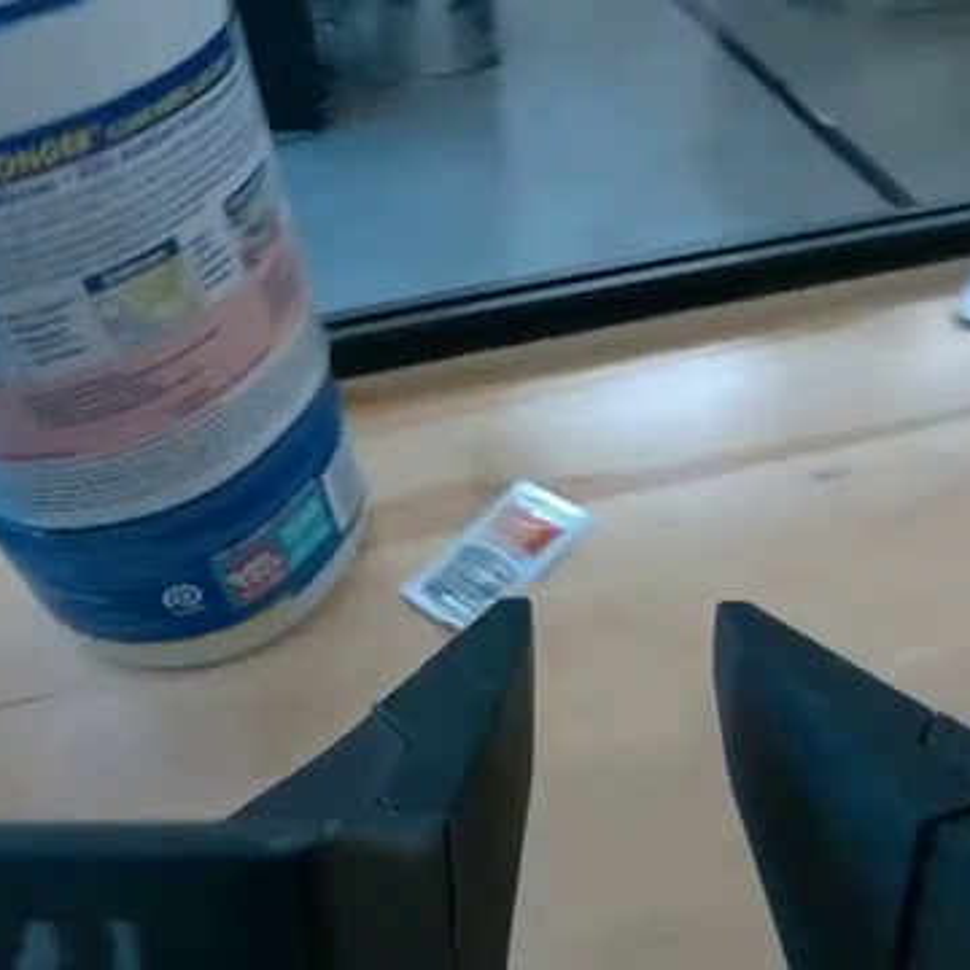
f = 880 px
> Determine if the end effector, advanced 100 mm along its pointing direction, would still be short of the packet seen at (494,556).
Yes
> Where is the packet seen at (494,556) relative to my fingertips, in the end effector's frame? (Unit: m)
0.031 to the left, 0.063 down, 0.168 forward
